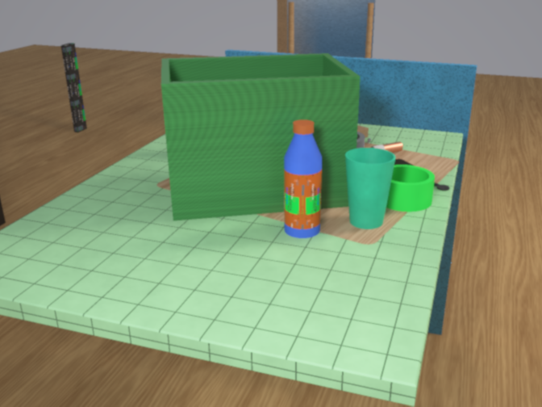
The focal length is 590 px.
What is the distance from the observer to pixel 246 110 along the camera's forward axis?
89.4 cm

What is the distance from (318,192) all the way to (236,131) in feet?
0.522

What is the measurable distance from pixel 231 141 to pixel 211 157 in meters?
0.040

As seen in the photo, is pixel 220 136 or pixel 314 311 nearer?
pixel 314 311

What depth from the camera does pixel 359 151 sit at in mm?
922

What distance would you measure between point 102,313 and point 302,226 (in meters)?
0.314

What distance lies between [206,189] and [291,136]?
0.158 m

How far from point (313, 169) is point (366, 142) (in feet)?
1.601

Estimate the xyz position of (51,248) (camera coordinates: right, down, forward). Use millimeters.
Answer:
(-320, 65, 872)

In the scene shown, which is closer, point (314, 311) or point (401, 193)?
point (314, 311)

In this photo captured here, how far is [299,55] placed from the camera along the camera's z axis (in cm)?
106.3

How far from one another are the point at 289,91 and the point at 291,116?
0.039m

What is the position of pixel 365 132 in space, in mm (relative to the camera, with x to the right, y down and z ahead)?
(214, -161, 1323)

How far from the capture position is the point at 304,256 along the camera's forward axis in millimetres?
839

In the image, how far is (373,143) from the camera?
1.296m

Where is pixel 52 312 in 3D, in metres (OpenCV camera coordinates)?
(-0.269, 0.133, 0.733)

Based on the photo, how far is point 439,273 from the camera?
169.5 centimetres

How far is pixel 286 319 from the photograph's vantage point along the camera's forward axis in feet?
2.301

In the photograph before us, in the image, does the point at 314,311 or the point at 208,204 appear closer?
the point at 314,311

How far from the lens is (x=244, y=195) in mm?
951

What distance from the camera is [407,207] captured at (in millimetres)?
966
